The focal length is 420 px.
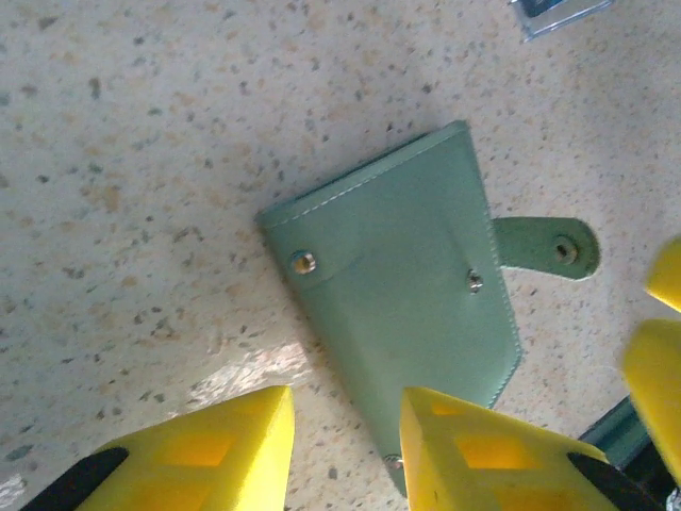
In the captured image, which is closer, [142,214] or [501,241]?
[142,214]

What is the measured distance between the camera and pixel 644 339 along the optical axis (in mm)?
78

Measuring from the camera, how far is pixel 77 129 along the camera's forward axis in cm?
9.1

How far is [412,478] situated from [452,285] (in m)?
0.076

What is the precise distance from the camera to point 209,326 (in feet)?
0.366

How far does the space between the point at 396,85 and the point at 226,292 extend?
0.288 feet

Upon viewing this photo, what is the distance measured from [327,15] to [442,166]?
5.8cm

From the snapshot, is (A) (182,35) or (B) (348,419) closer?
(A) (182,35)

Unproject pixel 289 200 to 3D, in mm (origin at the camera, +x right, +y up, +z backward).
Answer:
(-15, 16, -121)

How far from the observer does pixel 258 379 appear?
121mm

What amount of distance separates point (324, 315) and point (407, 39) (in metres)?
0.097

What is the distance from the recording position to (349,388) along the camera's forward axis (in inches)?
5.19

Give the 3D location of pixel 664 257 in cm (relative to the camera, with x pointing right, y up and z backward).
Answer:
(7.7, -0.1, -9.7)

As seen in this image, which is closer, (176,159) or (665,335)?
(665,335)

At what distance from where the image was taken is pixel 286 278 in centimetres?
12.3

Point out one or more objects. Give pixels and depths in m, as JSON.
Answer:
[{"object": "card holder", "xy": [404, 276], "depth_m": 0.130}]

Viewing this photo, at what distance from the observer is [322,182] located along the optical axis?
0.416ft

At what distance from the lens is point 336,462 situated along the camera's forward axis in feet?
0.461
